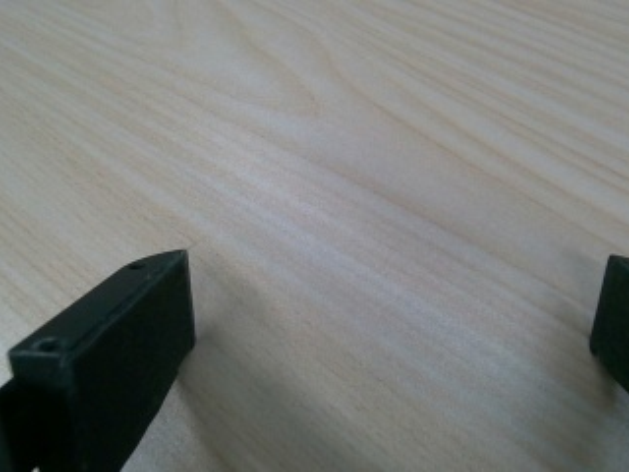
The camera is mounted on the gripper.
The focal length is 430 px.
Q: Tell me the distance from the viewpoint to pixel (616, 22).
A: Close to 14.2 cm.
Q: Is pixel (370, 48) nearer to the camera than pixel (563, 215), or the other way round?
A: Pixel (563, 215) is closest.
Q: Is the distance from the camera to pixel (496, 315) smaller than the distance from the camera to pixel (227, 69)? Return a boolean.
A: true
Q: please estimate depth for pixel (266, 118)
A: Approximately 13.1 cm.
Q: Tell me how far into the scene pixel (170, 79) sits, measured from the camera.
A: I'd say 14.2 cm.
